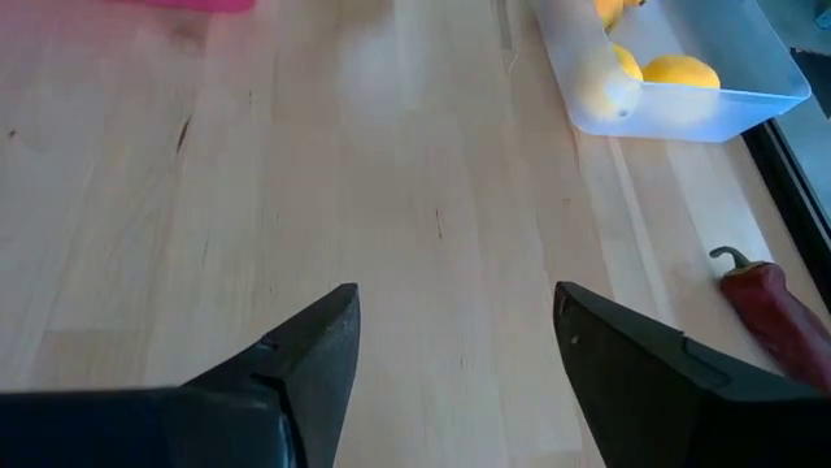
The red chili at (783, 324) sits 295 millimeters from the gripper's fingertips.
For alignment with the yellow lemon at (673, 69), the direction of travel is right.
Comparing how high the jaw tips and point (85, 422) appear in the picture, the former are higher.
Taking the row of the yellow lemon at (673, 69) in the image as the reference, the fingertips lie below it.
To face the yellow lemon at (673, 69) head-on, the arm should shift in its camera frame up.
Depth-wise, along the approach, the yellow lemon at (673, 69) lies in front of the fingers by 273 millimeters.
